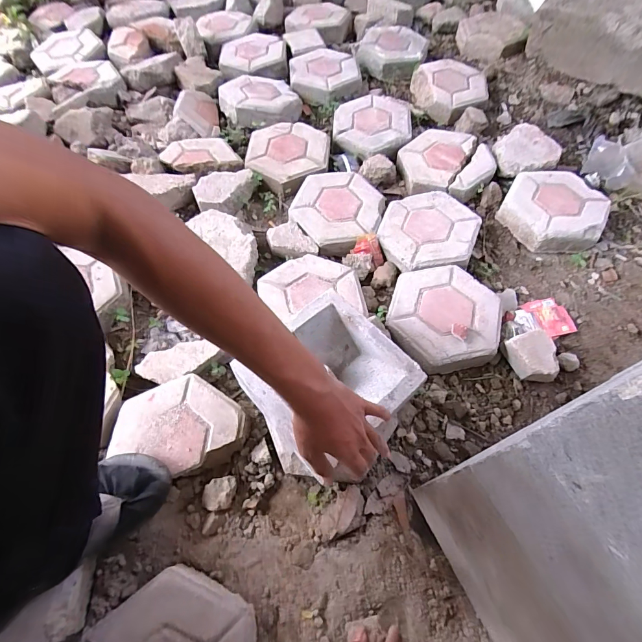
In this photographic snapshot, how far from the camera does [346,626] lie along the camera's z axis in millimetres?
468

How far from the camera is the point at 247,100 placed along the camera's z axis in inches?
36.94

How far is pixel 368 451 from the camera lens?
1.415 feet

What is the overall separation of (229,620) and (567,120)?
1.306 m

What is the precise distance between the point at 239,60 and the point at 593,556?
1293 millimetres

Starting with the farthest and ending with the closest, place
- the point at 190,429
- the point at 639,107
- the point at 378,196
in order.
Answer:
the point at 639,107
the point at 378,196
the point at 190,429

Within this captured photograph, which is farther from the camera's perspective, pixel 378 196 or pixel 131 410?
pixel 378 196

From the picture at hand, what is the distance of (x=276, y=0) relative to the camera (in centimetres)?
127.3

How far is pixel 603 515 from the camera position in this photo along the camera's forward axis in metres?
0.183

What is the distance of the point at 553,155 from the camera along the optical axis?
863 millimetres

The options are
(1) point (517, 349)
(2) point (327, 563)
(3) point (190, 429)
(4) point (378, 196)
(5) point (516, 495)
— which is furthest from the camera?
(4) point (378, 196)

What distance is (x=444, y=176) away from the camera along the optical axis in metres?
0.850

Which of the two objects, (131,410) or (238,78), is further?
(238,78)

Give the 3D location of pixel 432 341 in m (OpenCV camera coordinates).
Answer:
(0.196, 0.036, 0.640)

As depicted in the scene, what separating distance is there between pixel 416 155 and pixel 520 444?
0.836 metres

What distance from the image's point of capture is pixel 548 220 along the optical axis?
0.767m

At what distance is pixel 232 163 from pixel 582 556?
89.5cm

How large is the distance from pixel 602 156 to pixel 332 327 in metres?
0.830

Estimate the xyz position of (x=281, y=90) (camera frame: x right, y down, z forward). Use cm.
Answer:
(-11.2, -64.9, 102.3)

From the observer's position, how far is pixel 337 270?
2.396 ft

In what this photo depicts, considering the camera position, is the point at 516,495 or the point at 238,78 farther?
the point at 238,78

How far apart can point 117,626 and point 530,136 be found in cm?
119.0

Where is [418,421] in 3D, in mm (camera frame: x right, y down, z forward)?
(168, 172, 626)
